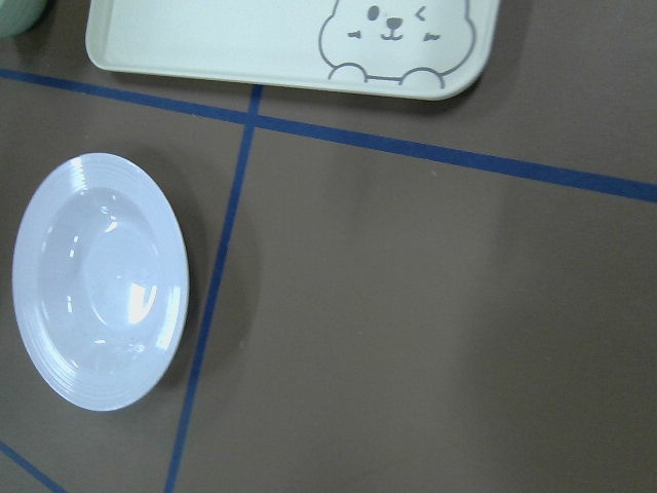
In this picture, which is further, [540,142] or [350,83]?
[350,83]

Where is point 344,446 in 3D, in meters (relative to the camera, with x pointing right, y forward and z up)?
(0.011, 0.338, -0.144)

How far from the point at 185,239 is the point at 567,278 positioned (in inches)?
11.79

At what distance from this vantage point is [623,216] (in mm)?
267

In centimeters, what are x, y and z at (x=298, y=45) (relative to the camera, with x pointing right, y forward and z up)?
(-2.4, 36.5, 15.4)

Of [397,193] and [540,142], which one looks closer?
[540,142]

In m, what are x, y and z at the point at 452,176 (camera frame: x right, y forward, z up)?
(0.081, 0.311, 0.045)

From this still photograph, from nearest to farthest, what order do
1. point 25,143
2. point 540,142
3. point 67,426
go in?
point 540,142 < point 67,426 < point 25,143

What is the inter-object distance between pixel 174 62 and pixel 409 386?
0.339 metres

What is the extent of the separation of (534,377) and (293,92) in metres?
0.264

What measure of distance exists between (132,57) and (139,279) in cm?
21.1

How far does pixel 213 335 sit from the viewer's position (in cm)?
39.7

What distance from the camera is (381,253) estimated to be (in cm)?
33.1

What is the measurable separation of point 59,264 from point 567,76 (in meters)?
0.452

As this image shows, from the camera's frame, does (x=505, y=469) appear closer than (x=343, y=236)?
Yes

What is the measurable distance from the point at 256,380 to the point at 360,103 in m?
0.227

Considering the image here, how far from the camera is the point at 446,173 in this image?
1.026 feet

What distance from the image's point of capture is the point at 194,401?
40.3 centimetres

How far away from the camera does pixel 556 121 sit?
0.283 metres

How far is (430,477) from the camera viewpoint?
31.0 cm

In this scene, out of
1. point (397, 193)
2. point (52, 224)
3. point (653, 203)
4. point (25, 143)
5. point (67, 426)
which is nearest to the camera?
point (653, 203)

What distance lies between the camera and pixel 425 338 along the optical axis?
1.032 ft

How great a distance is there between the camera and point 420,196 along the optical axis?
0.320 metres
